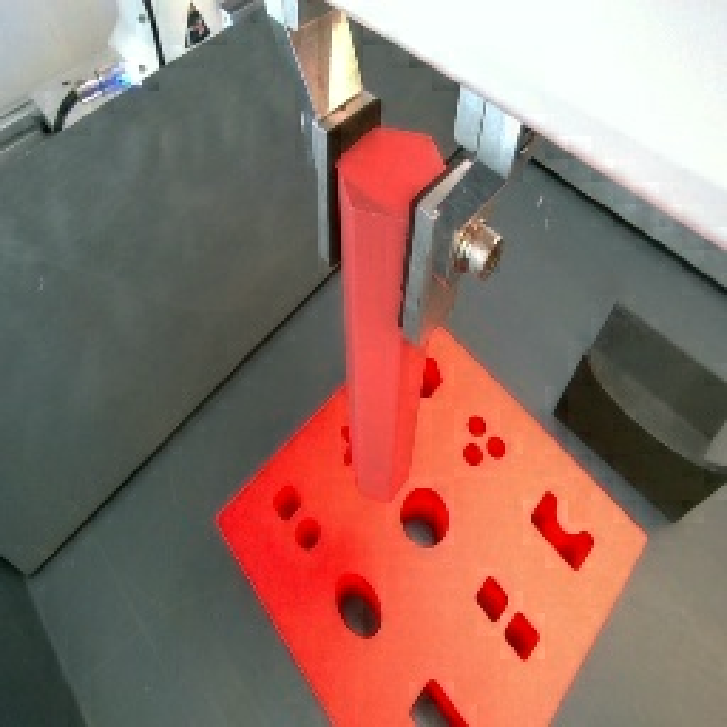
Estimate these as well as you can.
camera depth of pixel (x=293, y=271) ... 469 millimetres
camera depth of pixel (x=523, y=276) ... 499 millimetres
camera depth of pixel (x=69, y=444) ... 359 millimetres
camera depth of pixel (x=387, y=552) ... 322 millimetres
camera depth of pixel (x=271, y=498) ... 341 millimetres
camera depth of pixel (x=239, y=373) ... 450 millimetres
